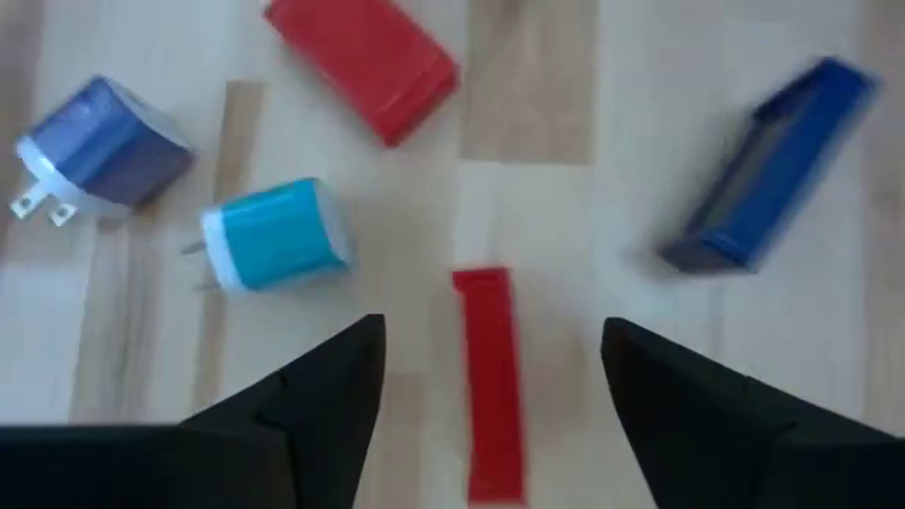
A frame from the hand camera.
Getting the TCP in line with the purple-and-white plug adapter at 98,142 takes 11.8 centimetres left and 4.0 centimetres up.
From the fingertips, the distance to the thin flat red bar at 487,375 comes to 1.5 centimetres.
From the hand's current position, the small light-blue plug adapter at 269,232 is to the left.
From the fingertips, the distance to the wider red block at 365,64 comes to 9.6 centimetres.
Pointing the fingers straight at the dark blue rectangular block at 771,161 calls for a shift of 7.1 centimetres right and 3.7 centimetres up.
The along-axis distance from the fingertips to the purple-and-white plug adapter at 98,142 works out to 4.6 centimetres.
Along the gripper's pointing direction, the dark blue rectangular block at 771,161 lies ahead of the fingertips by 2.3 centimetres.
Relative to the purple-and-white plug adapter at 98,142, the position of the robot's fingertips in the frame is lower.
